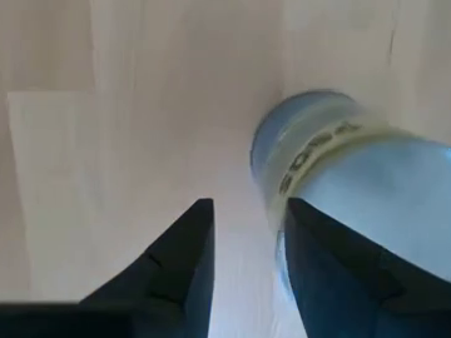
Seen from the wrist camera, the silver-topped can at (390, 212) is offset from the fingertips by 47 millimetres right.
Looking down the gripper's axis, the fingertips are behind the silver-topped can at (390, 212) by 15 millimetres.
